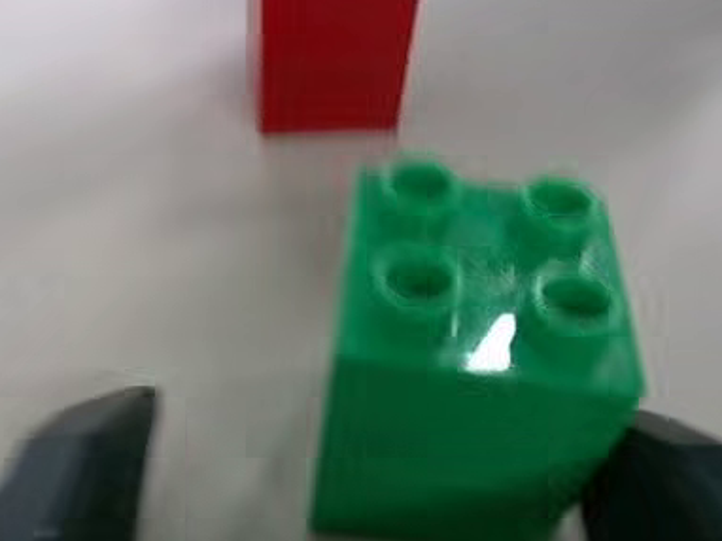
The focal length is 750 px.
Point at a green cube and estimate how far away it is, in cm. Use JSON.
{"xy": [484, 386], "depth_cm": 7.8}
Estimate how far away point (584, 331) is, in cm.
7.5
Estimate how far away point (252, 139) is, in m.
0.180
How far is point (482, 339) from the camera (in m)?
0.080
